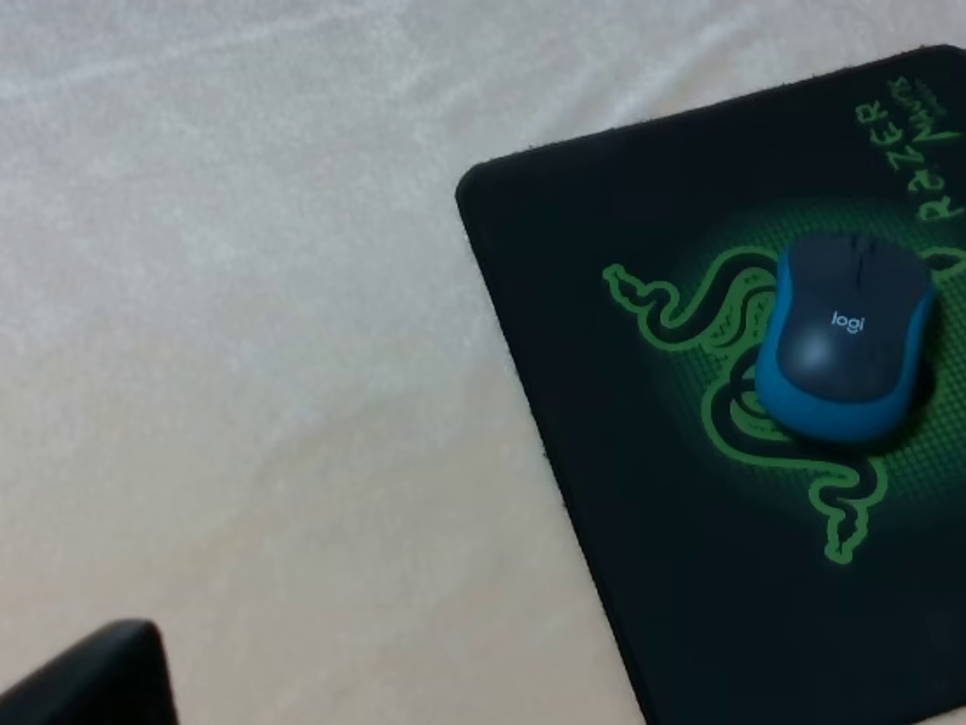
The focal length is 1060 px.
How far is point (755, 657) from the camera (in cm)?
34.7
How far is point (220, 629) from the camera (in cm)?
35.7
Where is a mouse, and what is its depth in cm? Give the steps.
Position in the image: (835, 367)
Edge pixels: (769, 321), (921, 354)
Apparent size = √((921 - 769)² + (354 - 321)²) = 156 px
True size ≈ 5.4 cm
Distance from the camera = focal length · true size / apparent size = 1060 · 5.4 / 156 = 36.7 cm
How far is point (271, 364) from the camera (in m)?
0.414
